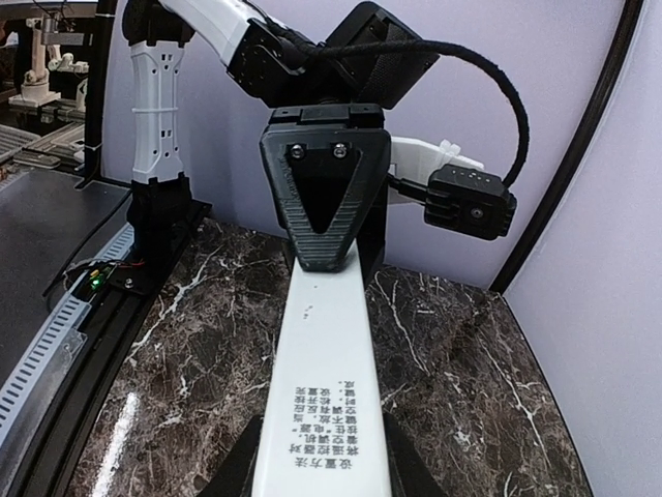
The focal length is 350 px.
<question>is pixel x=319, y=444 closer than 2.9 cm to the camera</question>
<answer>no</answer>
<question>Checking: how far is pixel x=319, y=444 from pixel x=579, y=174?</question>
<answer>82.6 cm</answer>
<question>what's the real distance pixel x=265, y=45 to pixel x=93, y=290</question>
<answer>40.8 cm</answer>
